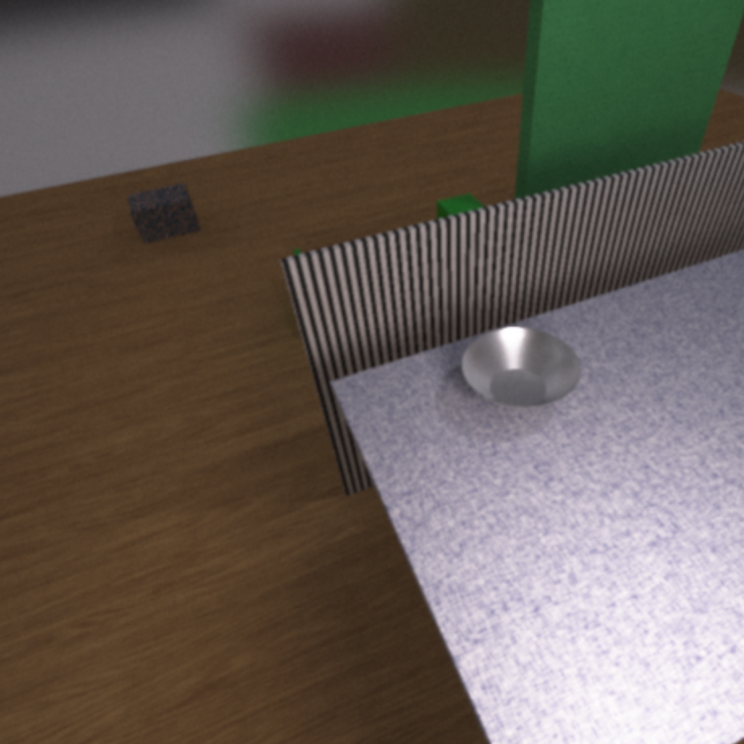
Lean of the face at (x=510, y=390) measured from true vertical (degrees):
90
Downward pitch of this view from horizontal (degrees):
42
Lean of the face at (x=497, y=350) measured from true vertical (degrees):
43
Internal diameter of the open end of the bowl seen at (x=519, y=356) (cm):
24.7
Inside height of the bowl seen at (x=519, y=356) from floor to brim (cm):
7.0
